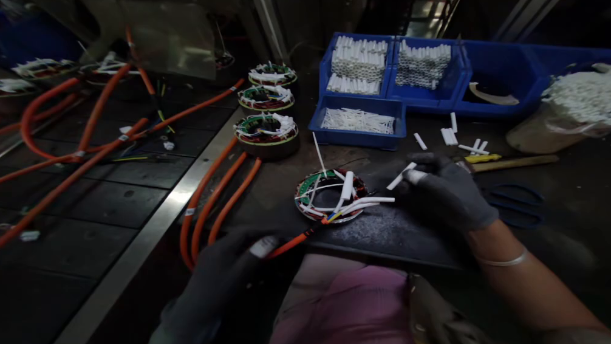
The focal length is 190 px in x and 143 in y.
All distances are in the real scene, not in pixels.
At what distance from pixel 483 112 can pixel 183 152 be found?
0.695 metres

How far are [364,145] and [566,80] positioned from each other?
35.7cm

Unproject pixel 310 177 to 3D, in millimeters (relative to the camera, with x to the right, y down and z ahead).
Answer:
(12, 13, 319)

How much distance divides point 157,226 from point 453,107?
687 mm

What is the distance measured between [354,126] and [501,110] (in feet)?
1.116

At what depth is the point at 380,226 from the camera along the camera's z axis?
0.315 meters

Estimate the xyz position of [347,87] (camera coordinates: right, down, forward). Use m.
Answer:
(0.105, -0.270, 0.463)

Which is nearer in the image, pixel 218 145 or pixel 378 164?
pixel 378 164

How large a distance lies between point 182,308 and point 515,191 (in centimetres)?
56.6

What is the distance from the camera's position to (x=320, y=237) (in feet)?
1.085

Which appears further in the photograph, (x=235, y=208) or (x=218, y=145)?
(x=218, y=145)

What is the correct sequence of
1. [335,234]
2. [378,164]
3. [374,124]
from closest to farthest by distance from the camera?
[335,234] < [378,164] < [374,124]

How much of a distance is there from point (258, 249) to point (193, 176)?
0.982 feet

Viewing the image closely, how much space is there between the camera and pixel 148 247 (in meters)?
0.385

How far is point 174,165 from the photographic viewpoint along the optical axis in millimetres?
494

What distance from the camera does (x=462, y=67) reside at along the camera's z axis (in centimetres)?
36.3

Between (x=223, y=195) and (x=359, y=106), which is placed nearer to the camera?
(x=223, y=195)

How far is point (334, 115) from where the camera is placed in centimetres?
46.3

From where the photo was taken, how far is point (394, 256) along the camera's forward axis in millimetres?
286

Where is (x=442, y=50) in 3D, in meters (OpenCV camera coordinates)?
(0.336, -0.396, 0.427)

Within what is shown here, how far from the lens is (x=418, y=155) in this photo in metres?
0.252

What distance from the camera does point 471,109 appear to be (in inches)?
14.70

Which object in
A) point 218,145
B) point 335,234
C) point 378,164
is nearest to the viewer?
point 335,234
